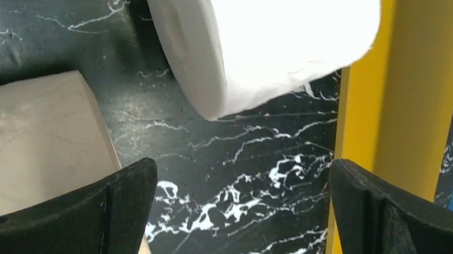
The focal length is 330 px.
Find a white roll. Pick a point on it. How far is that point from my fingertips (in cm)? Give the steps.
Where the fingertips would meet: pixel (243, 164), depth ≈ 14.9 cm
White roll: pixel (263, 10), depth ≈ 14.4 cm
Ahead = object depth - fingertip depth = 14.4 - 14.9 = -0.5 cm
Right of the fingertips ≈ 0.9 cm
Down from the fingertips ≈ -6.9 cm
Distance = √(ahead² + right² + down²) = √((-0.5)² + 0.9² + (-6.9)²) = 7.0 cm
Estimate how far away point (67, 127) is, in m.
0.140
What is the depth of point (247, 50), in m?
0.148
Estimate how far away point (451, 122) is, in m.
0.467
